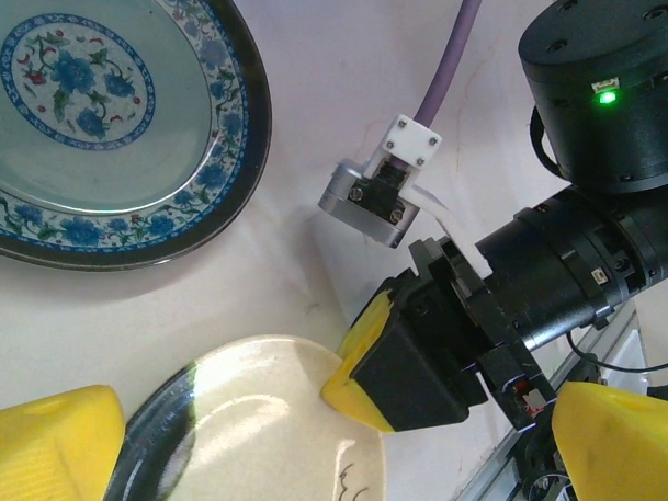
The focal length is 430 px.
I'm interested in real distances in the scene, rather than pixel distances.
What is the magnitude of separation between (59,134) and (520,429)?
21.5cm

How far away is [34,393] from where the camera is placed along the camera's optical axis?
0.15 meters

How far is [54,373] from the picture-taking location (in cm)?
15.3

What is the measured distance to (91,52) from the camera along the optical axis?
0.17 metres

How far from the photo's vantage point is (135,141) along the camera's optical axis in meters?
0.18

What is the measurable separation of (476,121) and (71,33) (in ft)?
1.02

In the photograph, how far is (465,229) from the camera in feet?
1.13

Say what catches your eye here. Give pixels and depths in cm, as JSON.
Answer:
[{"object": "cream plate", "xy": [252, 422], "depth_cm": 20.4}, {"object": "teal plate", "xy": [99, 115], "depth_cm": 16.9}]

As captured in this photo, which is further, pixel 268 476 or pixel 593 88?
pixel 268 476

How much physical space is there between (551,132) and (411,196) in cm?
5.8

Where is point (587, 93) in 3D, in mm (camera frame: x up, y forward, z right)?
(52, 141, 83)

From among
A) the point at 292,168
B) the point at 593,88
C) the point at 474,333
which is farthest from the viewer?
the point at 292,168

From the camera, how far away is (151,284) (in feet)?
0.59

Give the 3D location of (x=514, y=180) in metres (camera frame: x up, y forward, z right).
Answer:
(0.067, 0.412, 0.173)

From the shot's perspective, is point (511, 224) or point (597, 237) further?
point (511, 224)

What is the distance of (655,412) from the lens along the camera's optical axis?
0.07 metres

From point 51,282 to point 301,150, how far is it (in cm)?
13.8

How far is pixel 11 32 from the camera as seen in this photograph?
0.498ft
